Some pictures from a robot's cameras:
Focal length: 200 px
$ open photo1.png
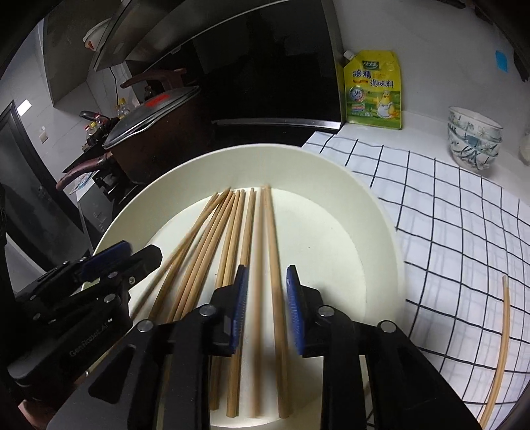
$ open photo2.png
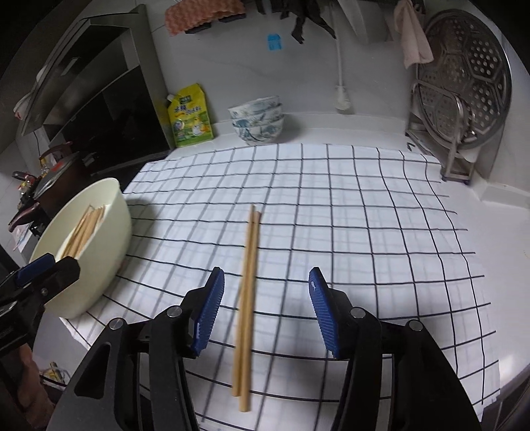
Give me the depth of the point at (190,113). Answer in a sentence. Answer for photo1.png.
Its depth is about 24.9 centimeters.
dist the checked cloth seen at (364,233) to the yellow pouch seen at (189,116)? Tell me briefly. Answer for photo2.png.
Roughly 53.5 centimeters in a straight line.
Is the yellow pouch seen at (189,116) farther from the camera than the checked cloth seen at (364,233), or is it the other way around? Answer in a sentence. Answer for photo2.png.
The yellow pouch sits farther back.
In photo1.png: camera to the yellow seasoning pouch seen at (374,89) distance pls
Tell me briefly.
Around 30.7 centimeters.
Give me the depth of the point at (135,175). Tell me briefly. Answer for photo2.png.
Looks like 48.2 centimeters.
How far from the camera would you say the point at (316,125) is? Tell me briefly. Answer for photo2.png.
Estimated at 47.0 centimeters.
